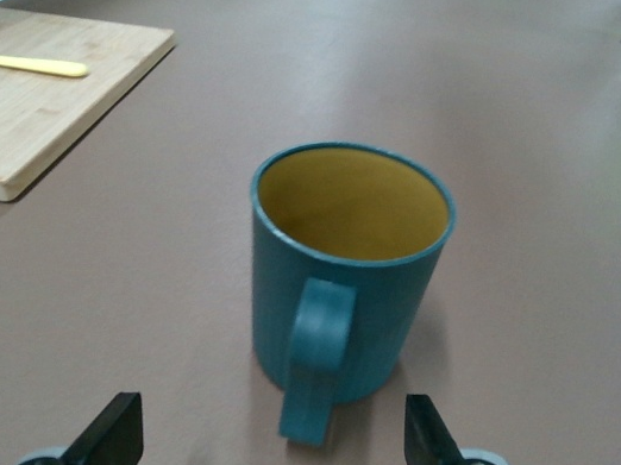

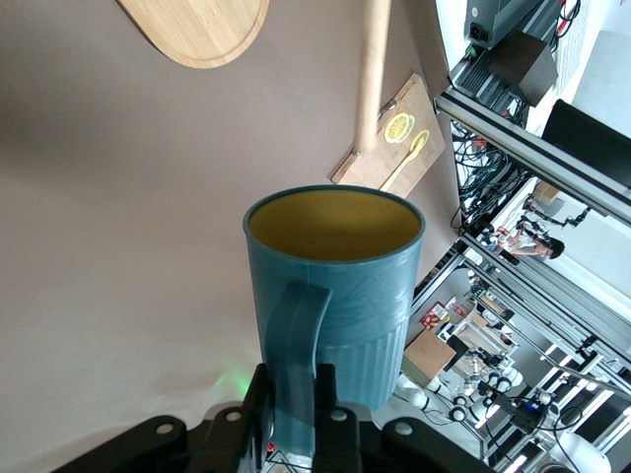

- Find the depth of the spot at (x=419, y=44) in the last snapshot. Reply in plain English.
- Close to 61.7 centimeters.
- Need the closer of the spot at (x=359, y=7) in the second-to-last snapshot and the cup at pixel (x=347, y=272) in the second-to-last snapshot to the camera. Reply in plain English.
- Closer: the cup at pixel (x=347, y=272) in the second-to-last snapshot
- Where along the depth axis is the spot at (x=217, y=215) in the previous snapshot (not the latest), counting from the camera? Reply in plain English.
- Its depth is about 30.8 centimeters.
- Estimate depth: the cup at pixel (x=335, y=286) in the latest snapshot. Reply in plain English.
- 13.3 centimeters from the camera.
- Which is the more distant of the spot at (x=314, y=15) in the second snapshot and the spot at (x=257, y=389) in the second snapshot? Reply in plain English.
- It would be the spot at (x=314, y=15) in the second snapshot.
